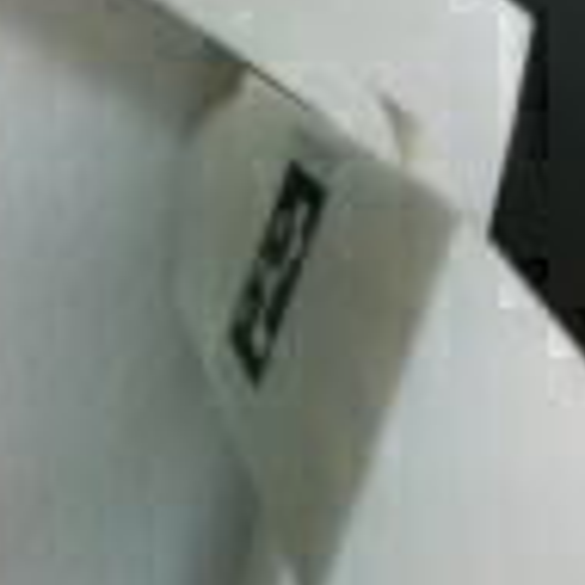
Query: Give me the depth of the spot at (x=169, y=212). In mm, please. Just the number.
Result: 228
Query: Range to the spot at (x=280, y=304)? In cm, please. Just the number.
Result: 14.7
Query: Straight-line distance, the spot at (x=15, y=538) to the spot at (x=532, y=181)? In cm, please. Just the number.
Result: 13.9
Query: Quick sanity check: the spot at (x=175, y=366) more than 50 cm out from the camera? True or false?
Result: false
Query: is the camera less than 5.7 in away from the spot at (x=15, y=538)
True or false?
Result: false
